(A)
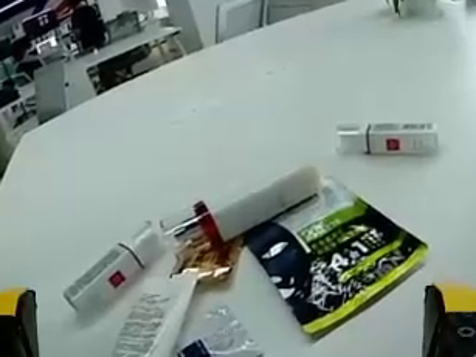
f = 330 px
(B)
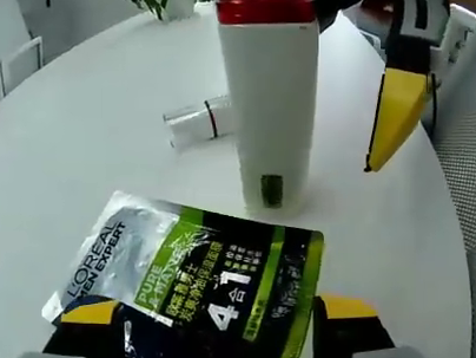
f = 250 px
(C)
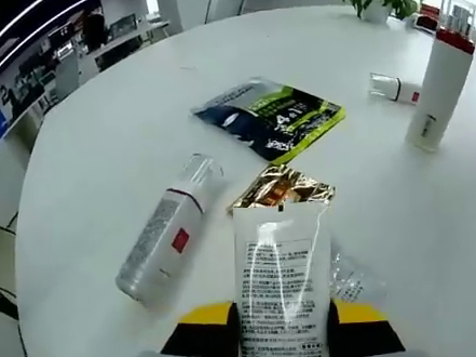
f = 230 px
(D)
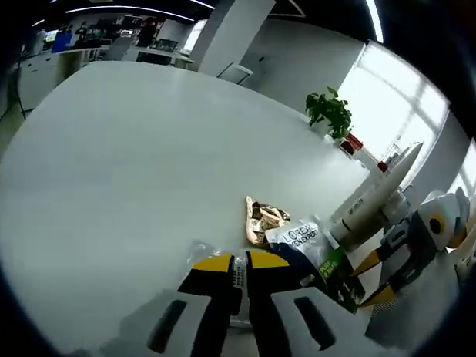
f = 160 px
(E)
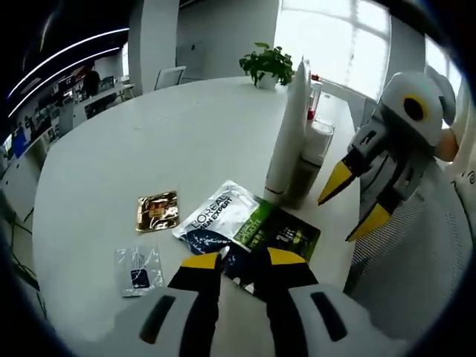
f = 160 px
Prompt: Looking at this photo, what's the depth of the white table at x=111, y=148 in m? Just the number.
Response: 0.305

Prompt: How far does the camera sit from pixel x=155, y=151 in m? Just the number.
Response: 0.303

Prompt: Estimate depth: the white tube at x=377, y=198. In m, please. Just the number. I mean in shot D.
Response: 0.140

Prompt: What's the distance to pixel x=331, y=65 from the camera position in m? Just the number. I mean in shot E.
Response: 1.579

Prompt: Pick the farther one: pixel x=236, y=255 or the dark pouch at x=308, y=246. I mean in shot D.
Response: dark pouch at x=308, y=246

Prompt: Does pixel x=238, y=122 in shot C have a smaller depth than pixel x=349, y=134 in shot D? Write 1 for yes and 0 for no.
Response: 1

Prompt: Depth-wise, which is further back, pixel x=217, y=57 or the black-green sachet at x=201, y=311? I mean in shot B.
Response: pixel x=217, y=57

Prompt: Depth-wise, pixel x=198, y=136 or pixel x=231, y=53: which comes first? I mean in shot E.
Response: pixel x=198, y=136

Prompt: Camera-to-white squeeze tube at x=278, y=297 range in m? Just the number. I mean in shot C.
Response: 0.097

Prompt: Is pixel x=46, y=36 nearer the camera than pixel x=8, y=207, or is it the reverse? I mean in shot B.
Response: pixel x=8, y=207

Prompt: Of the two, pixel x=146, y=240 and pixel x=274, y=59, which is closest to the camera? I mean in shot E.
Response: pixel x=146, y=240

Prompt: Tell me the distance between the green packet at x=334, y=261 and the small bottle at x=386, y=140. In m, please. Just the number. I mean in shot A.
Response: 0.166

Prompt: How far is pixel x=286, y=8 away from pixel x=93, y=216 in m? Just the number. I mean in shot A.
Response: 3.570

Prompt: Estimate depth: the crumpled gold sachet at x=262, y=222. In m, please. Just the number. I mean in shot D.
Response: 0.165

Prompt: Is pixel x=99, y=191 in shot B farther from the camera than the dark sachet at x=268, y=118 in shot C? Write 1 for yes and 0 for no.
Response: 0

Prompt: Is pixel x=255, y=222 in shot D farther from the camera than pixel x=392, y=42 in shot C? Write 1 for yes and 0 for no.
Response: 0

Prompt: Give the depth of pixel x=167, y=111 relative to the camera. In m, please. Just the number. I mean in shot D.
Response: 0.267

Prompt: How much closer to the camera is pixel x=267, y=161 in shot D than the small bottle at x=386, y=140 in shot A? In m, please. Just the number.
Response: 0.056

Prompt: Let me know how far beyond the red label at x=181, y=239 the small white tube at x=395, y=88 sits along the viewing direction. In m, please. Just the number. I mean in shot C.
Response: 0.078

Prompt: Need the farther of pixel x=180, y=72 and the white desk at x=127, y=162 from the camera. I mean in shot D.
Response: pixel x=180, y=72

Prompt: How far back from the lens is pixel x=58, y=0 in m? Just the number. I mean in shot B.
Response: 1.753

